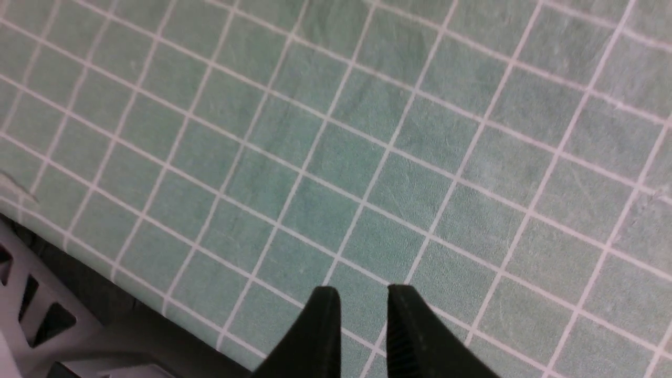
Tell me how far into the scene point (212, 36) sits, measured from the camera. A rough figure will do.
Approximately 35 cm.

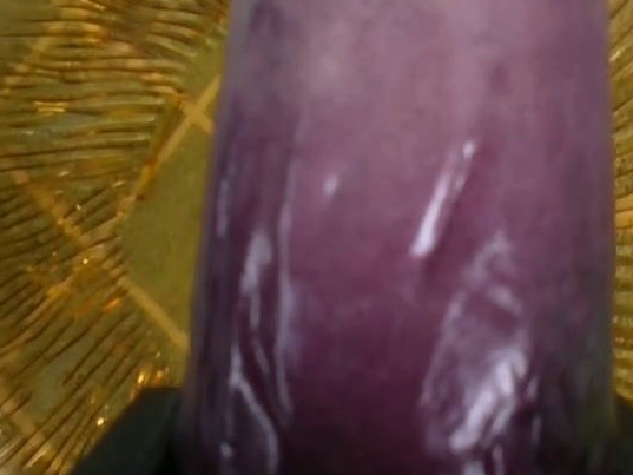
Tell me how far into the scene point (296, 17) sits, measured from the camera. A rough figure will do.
Approximately 9 cm.

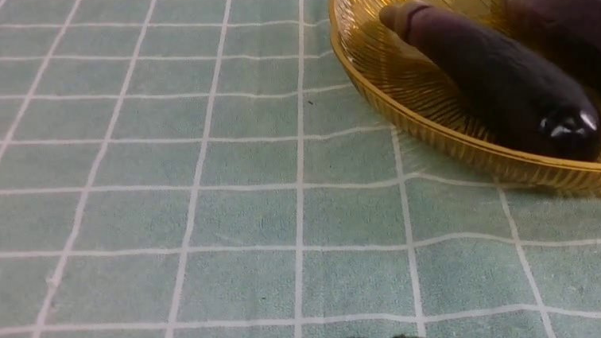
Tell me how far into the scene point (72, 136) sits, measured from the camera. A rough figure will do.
Approximately 36 cm.

